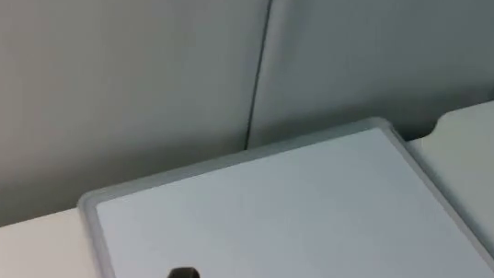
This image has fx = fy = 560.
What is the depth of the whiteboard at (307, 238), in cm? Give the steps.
Actual size ≈ 40.4 cm
Edges: (93, 238), (474, 238)
Size in the image = 474 - 93 = 381 px
Distance = focal length × actual size / size in the image = 560 × 40.4 / 381 = 59.4 cm
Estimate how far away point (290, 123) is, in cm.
70.1
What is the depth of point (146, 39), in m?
0.526
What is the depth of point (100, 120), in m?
0.583
